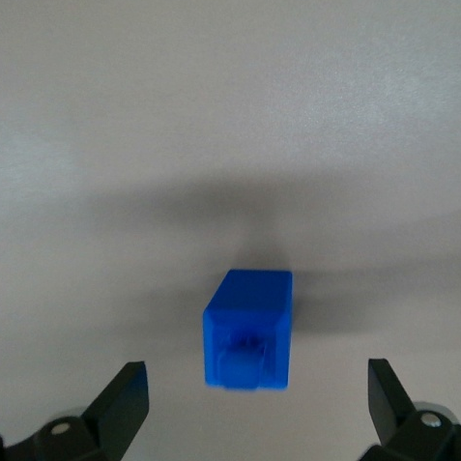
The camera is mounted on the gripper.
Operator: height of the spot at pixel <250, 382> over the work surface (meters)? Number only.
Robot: 0.080
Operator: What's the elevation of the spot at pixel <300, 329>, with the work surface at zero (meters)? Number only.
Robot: 0.000
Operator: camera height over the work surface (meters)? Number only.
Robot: 0.245
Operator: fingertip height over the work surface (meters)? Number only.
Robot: 0.104
